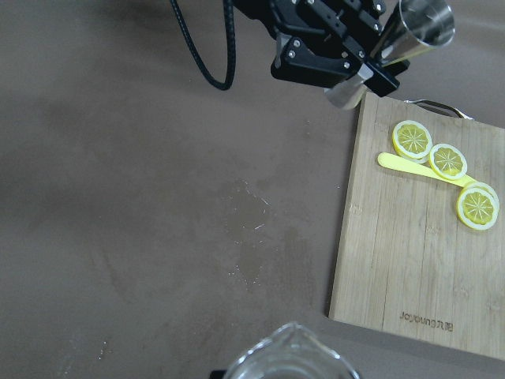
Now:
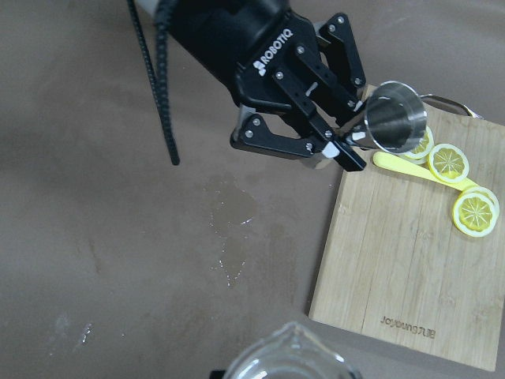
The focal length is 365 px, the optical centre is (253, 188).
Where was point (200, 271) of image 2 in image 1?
[218, 277]
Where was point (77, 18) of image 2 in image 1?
[84, 36]
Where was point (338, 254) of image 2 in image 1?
[353, 253]
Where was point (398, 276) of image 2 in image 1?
[412, 272]
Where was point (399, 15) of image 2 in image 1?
hidden
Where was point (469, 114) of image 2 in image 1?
[461, 117]
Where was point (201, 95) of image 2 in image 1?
[209, 106]
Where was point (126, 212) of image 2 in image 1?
[140, 221]
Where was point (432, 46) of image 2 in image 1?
[421, 56]
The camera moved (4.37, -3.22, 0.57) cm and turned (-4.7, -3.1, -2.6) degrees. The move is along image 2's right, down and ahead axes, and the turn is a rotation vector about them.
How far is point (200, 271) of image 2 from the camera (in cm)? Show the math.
In image 1: (218, 277)
Lens distortion: small
With the camera's turn undone = (218, 277) rotated by (4.7, 3.1, 2.6) degrees = (235, 244)
Parallax in x = 235 - 200 = 35 px
Pixels from centre = 235 - 253 = -18 px
Depth = (focal length * move right - pixels from centre * move ahead) / parallax = (365 * 4.37 - (-18) * 0.57) / 35 = (1595.05 - (-10.26)) / 35 = 1605.31 / 35 = 45.9 cm
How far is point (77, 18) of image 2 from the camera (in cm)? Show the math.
In image 1: (84, 36)
Lens distortion: small
With the camera's turn undone = (84, 36) rotated by (4.7, 3.1, 2.6) degrees = (109, -4)
Parallax in x = 109 - 77 = 32 px
Pixels from centre = 109 - 253 = -144 px
Depth = (focal length * move right - pixels from centre * move ahead) / parallax = (365 * 4.37 - (-144) * 0.57) / 32 = (1595.05 - (-82.08)) / 32 = 1677.13 / 32 = 52.4 cm
